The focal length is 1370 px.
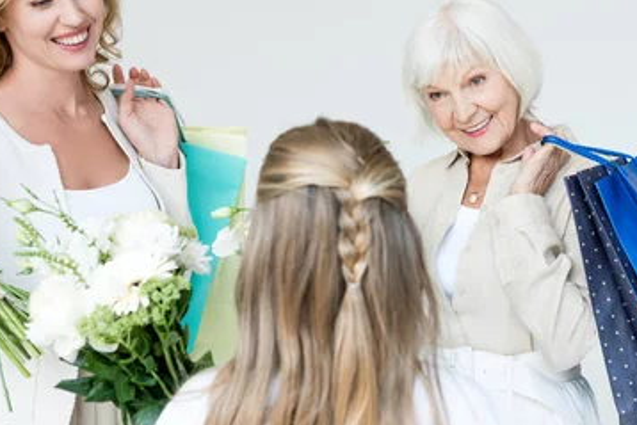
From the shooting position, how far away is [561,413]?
2602 millimetres

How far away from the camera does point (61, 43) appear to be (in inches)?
98.7

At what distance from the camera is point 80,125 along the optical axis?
2.61 meters

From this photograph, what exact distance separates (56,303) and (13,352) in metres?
0.27

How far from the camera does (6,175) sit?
2409 mm

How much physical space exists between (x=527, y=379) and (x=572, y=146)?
457 mm

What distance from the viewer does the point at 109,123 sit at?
104 inches

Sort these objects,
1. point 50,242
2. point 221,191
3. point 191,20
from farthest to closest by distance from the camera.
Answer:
point 191,20 → point 221,191 → point 50,242

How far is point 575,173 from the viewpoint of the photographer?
241cm

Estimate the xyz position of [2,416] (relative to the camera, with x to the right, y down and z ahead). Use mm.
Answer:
(-545, 353, 2361)

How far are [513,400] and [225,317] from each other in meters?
0.57

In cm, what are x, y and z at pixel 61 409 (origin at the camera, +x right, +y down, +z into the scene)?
(-44, 34, 236)

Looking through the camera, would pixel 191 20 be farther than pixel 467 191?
Yes

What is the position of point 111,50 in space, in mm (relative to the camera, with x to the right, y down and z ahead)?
(-427, -334, 2809)

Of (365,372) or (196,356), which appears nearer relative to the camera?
(365,372)

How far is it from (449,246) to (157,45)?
319 cm

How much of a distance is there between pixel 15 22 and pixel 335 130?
900mm

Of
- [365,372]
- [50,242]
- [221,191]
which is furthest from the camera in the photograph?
[221,191]

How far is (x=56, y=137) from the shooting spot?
8.31ft

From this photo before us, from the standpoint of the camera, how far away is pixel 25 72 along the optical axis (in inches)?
101

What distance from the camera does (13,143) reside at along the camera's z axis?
2.44 meters

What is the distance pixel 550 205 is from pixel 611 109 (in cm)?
327

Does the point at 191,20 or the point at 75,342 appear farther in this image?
the point at 191,20
